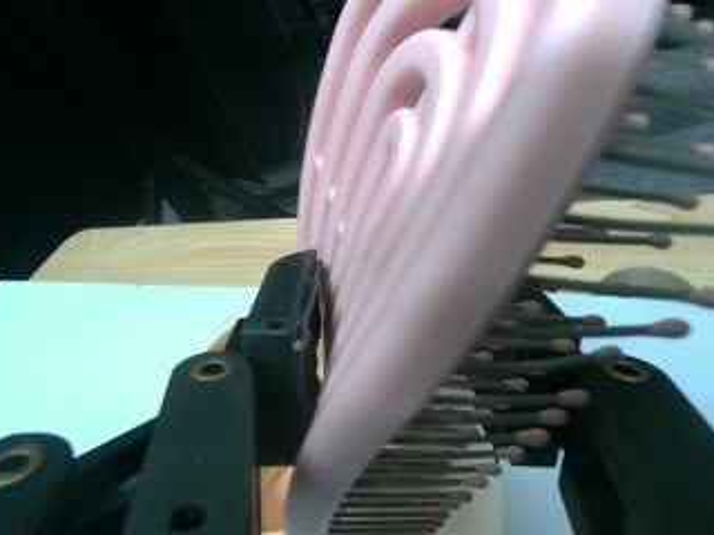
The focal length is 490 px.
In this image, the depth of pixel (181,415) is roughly 0.061 m.
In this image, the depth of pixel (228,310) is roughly 0.330 m.
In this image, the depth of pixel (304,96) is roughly 1.428 m.
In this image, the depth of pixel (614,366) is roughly 0.074 m.
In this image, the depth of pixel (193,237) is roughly 0.447 m.
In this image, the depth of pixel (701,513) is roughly 0.049 m.
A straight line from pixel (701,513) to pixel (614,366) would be 0.028 m long.
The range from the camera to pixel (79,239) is 0.520 m.
